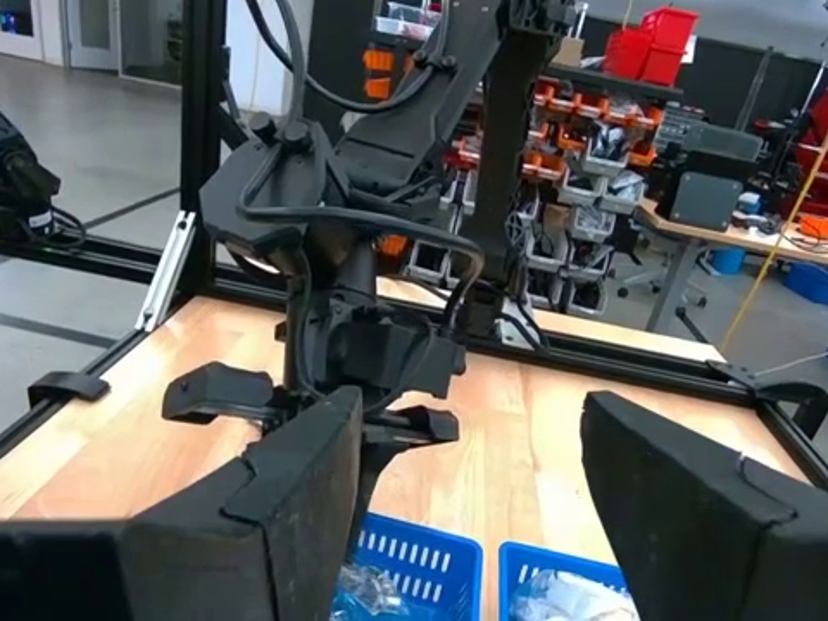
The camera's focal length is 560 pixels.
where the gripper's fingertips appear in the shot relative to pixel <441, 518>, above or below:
above
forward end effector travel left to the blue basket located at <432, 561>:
0.180 m
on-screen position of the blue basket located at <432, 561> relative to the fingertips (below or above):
below
